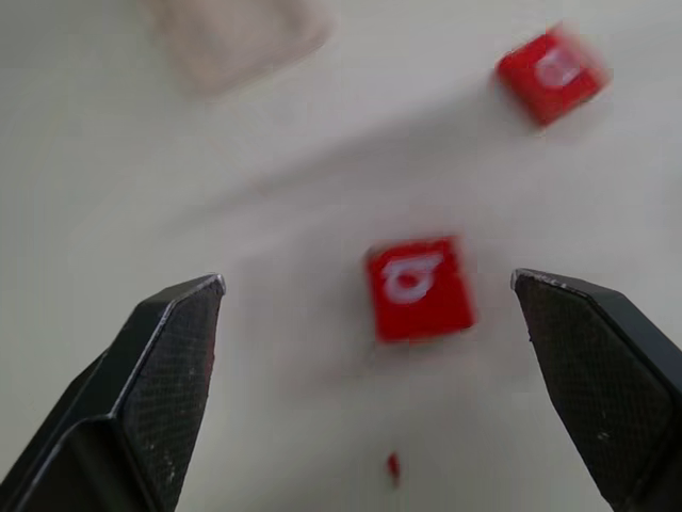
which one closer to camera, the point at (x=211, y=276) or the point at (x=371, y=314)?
point at (x=211, y=276)

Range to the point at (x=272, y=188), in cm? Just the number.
15.7

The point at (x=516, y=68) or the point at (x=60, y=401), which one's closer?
point at (x=60, y=401)

